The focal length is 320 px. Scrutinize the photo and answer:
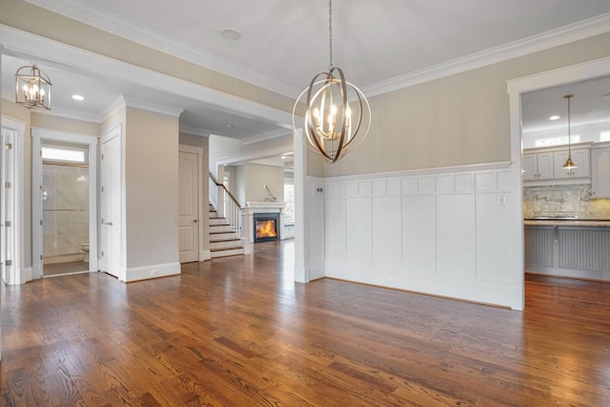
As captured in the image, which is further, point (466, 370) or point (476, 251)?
point (476, 251)

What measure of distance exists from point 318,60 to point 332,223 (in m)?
2.57

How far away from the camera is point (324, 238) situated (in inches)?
218

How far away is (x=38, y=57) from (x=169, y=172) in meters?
2.99

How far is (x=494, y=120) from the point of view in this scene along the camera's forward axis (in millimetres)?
3864

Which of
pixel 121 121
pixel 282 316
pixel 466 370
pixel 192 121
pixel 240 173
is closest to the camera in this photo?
pixel 466 370

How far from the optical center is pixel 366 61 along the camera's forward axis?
4168 millimetres

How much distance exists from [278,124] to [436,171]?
2.47m

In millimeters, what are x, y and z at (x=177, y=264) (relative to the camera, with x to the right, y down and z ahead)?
(-2263, 1099, 5824)

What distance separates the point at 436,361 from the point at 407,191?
8.64ft

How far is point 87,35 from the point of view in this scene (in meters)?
3.13

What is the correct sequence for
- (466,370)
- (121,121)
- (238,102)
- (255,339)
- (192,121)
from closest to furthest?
(466,370), (255,339), (238,102), (121,121), (192,121)

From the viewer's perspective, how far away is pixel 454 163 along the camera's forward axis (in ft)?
13.8

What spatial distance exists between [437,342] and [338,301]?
4.91ft

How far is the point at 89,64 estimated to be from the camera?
10.2 feet

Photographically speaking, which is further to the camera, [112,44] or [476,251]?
[476,251]

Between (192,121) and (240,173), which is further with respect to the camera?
(240,173)

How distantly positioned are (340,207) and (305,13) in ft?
9.83

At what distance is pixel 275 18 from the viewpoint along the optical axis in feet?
10.7

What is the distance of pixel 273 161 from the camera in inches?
485

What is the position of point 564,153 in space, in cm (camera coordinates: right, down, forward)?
(544, -104, 656)

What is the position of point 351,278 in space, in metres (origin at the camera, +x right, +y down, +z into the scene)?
(0.76, 1.21, 5.17)

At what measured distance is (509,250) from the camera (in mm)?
3699
